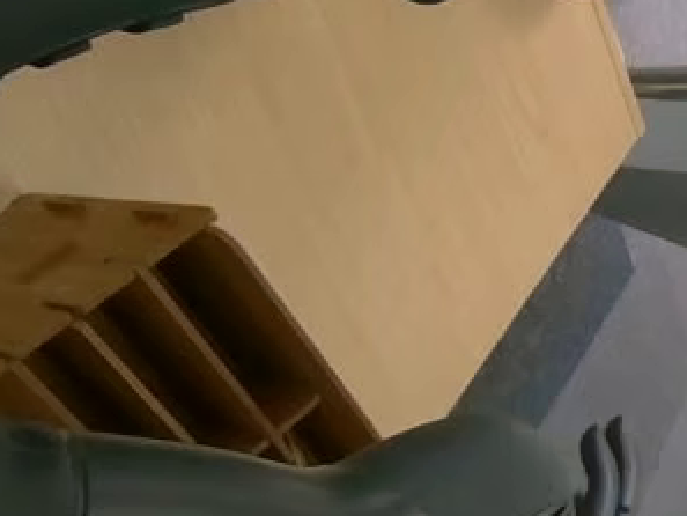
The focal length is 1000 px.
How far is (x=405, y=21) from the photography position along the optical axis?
0.64m

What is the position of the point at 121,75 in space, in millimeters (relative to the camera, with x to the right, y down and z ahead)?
(-100, -86, 495)

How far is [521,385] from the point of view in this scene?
5.776 ft

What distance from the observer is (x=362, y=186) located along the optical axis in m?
0.61

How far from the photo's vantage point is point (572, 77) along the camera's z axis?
776 mm

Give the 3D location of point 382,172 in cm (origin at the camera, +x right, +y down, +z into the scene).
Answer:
(2.7, -5.3, 62.3)

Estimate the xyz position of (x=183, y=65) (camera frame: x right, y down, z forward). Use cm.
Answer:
(-7.6, -9.6, 52.1)

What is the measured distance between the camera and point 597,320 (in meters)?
1.94

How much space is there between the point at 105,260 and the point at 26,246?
0.171 feet

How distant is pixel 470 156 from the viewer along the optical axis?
0.68m

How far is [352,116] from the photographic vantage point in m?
0.61

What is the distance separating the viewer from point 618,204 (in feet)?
4.98

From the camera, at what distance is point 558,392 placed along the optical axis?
1844mm
